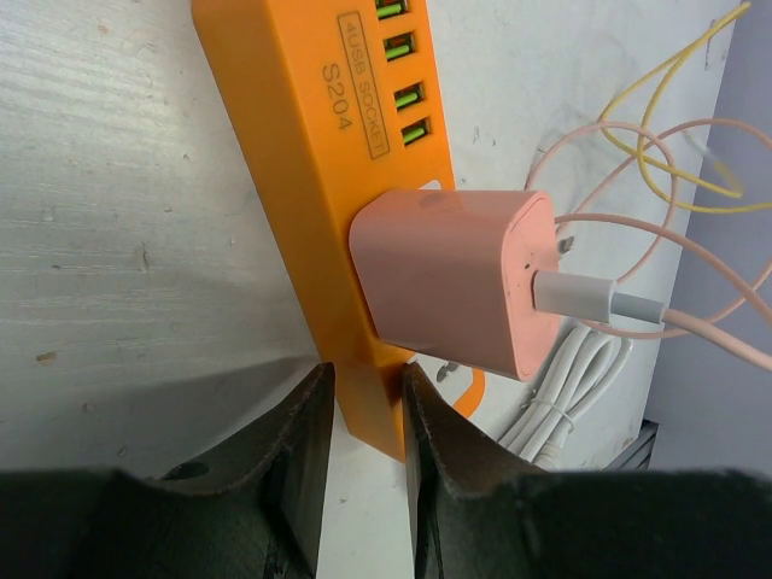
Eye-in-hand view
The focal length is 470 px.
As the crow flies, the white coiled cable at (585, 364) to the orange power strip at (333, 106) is 26.4cm.
